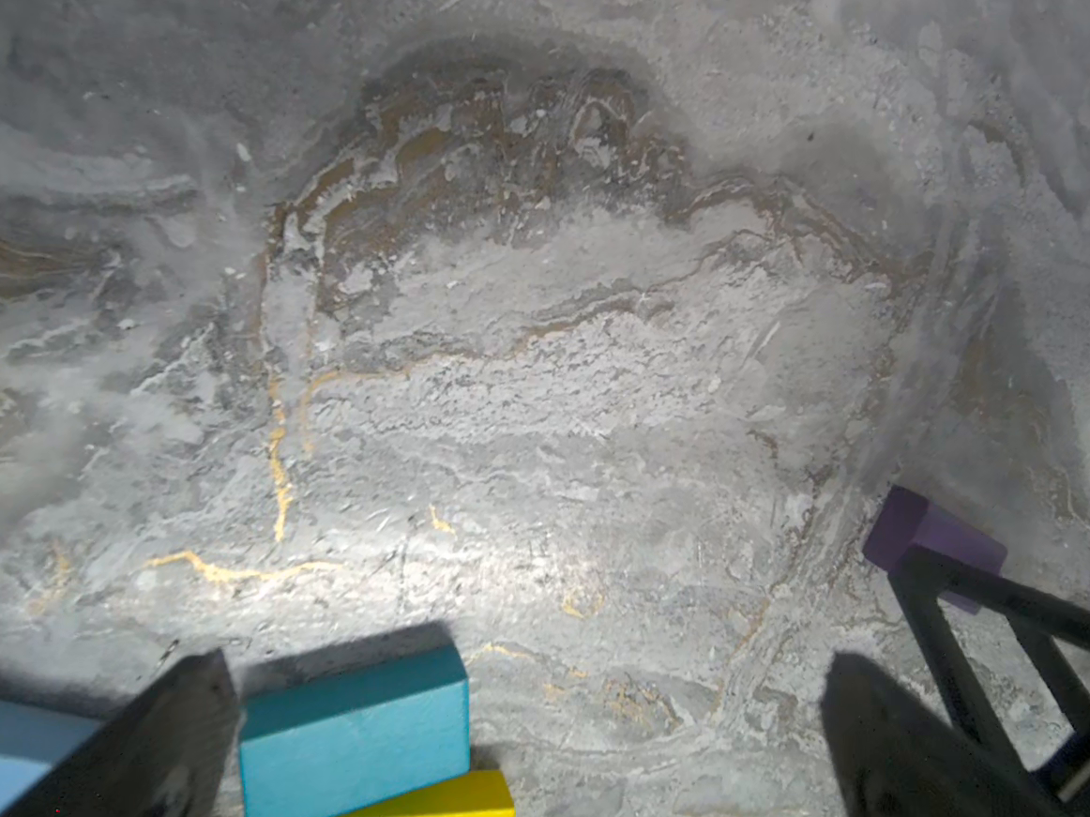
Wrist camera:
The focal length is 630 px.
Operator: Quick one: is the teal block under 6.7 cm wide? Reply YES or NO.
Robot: YES
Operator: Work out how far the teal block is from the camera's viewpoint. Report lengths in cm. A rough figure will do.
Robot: 17
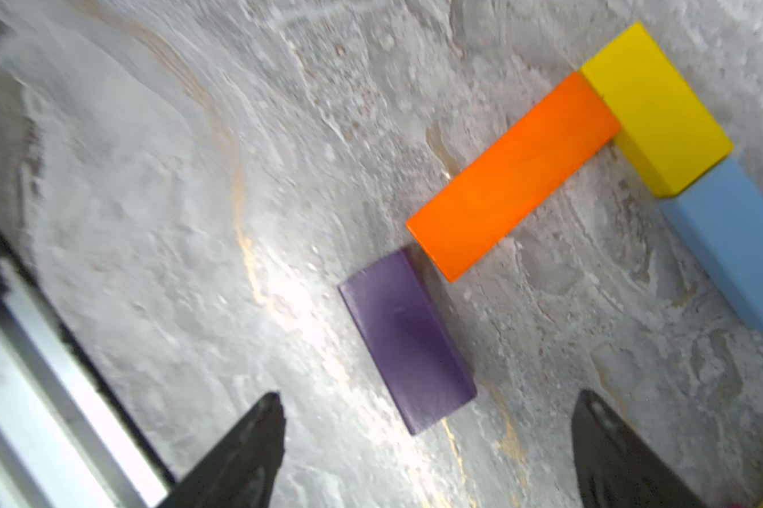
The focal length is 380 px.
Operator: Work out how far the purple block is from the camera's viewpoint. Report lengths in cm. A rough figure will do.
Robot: 15
